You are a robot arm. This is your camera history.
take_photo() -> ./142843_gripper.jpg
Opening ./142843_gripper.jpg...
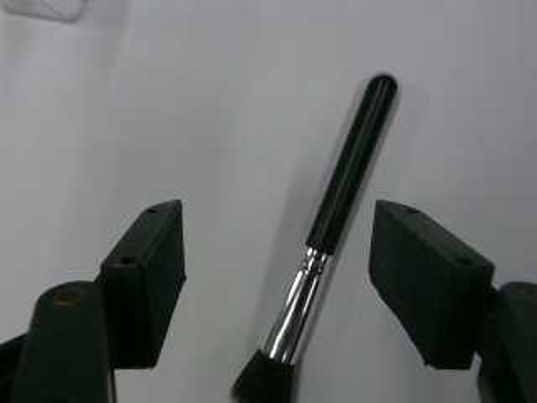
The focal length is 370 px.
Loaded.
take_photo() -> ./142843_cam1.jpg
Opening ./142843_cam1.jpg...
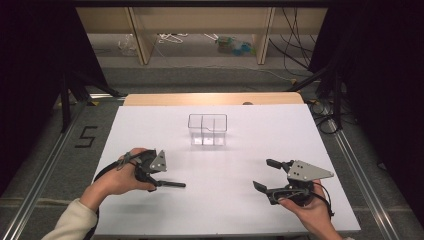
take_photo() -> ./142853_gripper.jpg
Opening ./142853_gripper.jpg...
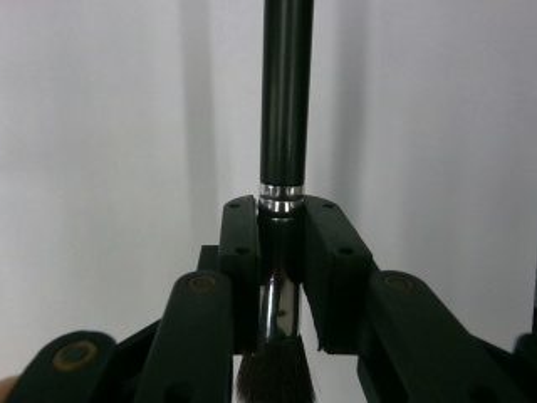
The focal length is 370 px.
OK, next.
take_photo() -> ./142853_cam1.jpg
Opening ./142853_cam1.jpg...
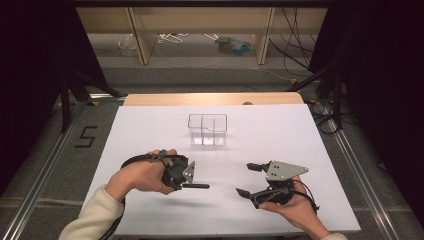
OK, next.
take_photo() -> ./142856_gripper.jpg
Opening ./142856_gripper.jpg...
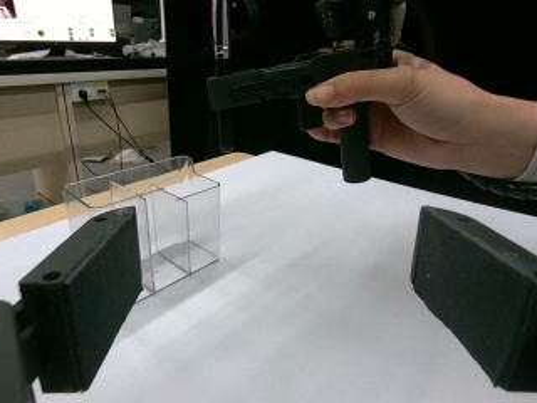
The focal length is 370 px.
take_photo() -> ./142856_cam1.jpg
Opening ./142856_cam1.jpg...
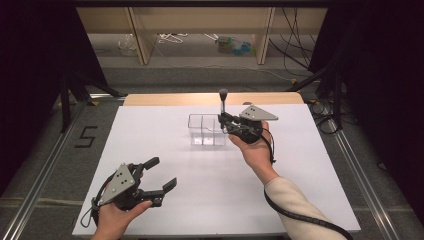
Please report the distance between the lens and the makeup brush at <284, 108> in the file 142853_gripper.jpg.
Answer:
About 7.9 cm
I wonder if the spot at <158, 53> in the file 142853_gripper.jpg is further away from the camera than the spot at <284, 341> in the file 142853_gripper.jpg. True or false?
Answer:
True
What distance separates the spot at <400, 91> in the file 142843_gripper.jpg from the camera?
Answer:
About 15.2 cm
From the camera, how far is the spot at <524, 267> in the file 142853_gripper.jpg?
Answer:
About 17.4 cm
